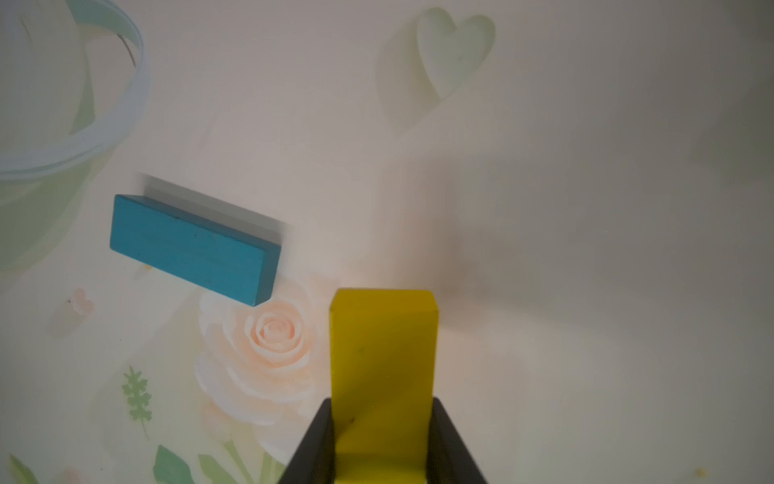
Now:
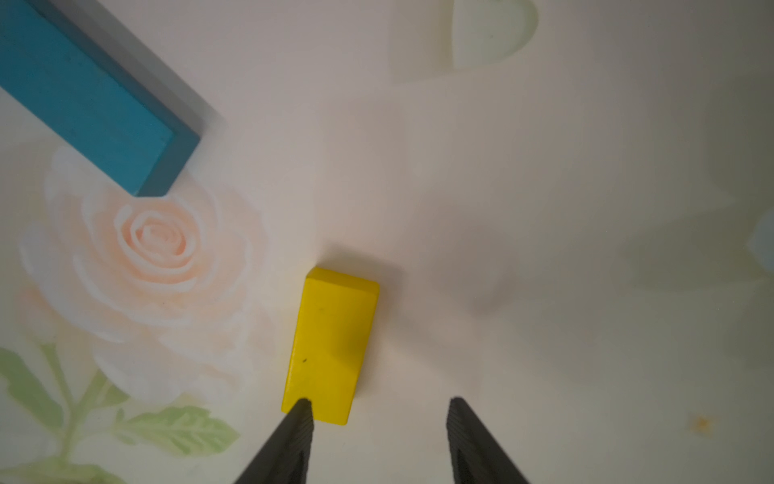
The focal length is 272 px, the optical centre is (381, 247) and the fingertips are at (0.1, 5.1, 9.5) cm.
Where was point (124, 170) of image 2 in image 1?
[242, 291]
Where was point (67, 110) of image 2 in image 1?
[203, 267]
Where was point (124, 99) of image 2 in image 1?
[232, 243]
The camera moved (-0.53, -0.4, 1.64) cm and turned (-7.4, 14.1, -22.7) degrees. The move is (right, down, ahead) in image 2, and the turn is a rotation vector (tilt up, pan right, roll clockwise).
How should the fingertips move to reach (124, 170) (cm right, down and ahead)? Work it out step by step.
Same point in image 1: (242, 291)
Lens distortion: small, but non-square pixels can throw off triangulation
Depth by eye: about 10.0 cm
Right of the camera = (x - centre x) * depth / focal length = (124 - 381) * 10.0 / 272 = -9.4 cm
Down from the camera = (y - centre y) * depth / focal length = (170 - 247) * 10.0 / 272 = -2.8 cm
Offset = (right, down, depth) - fingertips = (-9.4, -2.8, 10.0) - (0.1, 5.1, 9.5) = (-9.5, -7.9, 0.5) cm
Between the fingers? no
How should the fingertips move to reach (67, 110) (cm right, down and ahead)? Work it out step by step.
Same point in image 1: (203, 267)
Lens distortion: small
Without the rotation = (203, 267) rotated by (7.4, -14.1, 22.7) degrees = (99, 130)
Disparity in x = 99 - 67 = 32 px
Pixels from centre = 99 - 381 = -282 px
Depth = (focal length * move right - pixels from centre * move ahead) / disparity = (272 * (-0.53) - (-282) * 1.64) / 32 = (-144.16 - (-462.48)) / 32 = 318.32 / 32 = 9.9 cm
Right of the camera: about -11.5 cm
Down from the camera: about -4.7 cm
Offset = (right, down, depth) - fingertips = (-11.5, -4.7, 9.9) - (0.1, 5.1, 9.5) = (-11.6, -9.8, 0.4) cm
Between the fingers? no
